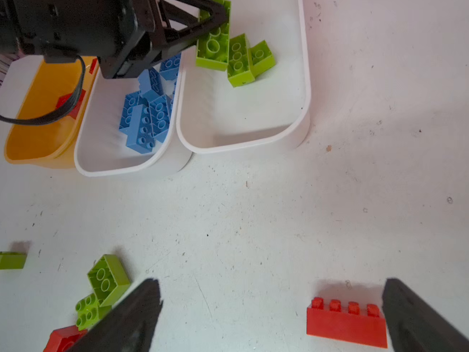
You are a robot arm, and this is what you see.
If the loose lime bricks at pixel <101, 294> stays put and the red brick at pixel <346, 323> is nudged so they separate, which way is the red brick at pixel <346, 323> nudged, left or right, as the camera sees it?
right
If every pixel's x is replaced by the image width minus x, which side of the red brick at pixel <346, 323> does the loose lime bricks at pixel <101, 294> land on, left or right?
right
